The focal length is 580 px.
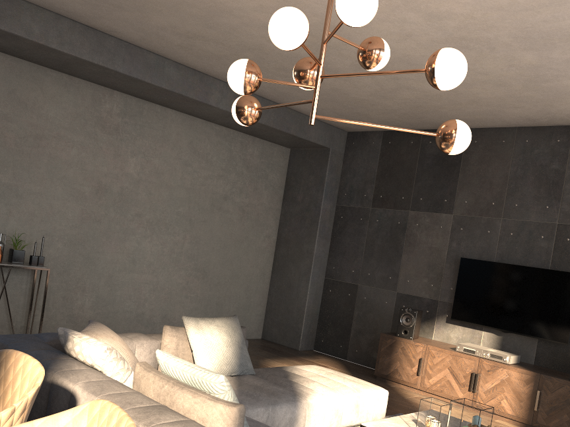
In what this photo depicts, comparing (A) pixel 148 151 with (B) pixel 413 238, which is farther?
(B) pixel 413 238

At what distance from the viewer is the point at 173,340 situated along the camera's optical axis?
407 centimetres

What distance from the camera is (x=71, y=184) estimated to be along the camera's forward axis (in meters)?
6.08

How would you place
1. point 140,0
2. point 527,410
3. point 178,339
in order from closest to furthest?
point 178,339 → point 140,0 → point 527,410

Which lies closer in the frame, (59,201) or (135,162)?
(59,201)

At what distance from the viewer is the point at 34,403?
114 inches

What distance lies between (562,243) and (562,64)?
2179 mm

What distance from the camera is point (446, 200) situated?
6.96 m

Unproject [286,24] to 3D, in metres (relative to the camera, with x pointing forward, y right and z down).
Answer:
(2.69, 0.01, -0.84)

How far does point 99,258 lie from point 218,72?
238cm

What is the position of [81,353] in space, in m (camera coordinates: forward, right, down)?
(3.05, -1.09, 0.75)

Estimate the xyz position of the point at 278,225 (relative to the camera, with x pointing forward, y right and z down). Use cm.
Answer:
(836, -9, 17)

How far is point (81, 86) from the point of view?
6.11 m

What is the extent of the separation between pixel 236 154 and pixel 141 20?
2892 millimetres

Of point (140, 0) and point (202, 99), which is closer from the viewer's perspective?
point (140, 0)

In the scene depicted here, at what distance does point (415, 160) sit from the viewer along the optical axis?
734 centimetres

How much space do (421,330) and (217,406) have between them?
16.1 ft

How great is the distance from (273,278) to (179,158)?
2295 millimetres

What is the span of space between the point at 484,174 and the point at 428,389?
98.1 inches

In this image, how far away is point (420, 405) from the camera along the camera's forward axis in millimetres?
3678

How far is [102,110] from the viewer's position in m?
6.29

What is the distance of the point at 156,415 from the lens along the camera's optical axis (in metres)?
2.39

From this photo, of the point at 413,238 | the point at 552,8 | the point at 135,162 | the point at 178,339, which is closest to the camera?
the point at 552,8
